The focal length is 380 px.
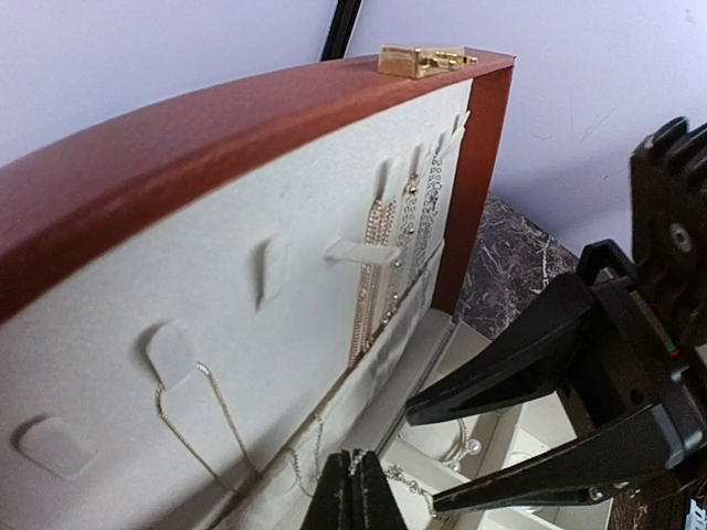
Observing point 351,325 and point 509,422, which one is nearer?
point 351,325

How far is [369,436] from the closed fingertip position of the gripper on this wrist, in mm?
88

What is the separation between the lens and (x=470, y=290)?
0.368m

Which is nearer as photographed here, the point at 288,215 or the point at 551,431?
the point at 288,215

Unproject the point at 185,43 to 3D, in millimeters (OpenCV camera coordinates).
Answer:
(-206, -289, 403)

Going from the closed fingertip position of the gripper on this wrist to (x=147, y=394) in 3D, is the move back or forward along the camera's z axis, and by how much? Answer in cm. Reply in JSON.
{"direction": "back", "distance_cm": 3.5}

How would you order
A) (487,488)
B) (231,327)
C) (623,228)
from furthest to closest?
(623,228) > (487,488) > (231,327)

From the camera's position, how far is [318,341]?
4.43 inches

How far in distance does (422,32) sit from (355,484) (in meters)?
0.654

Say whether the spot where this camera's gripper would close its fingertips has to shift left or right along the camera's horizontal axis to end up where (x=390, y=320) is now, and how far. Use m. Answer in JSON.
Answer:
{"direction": "right", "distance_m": 0.019}

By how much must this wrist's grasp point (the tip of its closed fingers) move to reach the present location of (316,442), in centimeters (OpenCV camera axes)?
(-1.3, 1.3, 4.3)

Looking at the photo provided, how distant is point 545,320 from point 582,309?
15 millimetres

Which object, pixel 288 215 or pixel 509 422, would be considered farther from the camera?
pixel 509 422

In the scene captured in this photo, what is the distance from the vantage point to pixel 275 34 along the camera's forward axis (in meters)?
0.516

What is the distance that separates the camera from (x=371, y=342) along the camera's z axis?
0.522 feet

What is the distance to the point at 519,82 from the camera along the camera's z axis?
492 millimetres

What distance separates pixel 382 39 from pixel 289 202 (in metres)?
0.654

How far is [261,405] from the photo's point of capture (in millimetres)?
95

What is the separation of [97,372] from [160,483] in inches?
1.49

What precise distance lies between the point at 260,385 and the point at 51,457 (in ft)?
0.182

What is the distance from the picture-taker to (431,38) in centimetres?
53.9

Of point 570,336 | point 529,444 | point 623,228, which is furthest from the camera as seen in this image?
point 623,228

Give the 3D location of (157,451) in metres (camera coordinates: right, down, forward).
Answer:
(-0.037, 0.037, 0.063)

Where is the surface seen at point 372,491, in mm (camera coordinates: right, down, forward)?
(6, 47, 70)

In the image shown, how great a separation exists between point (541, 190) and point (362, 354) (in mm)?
528

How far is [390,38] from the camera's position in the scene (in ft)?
1.908

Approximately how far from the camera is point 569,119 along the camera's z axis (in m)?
0.470
